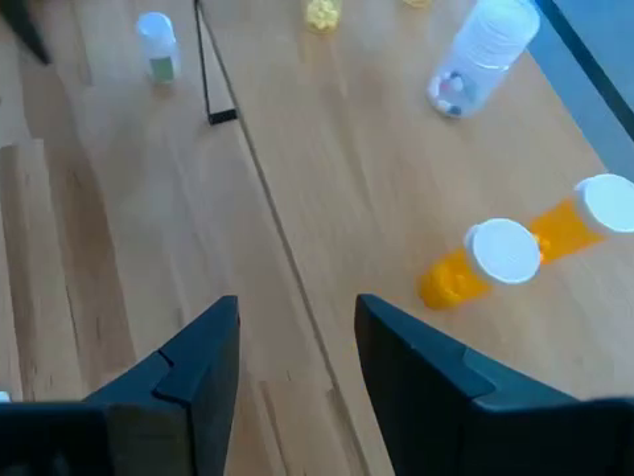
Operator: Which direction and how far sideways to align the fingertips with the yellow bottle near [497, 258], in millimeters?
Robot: 78 mm to the right
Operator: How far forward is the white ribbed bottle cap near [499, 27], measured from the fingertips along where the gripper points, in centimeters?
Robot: approx. 13.4 cm
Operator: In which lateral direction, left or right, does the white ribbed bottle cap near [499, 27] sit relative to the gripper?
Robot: right
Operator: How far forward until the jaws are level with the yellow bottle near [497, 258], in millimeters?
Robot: approx. 52 mm
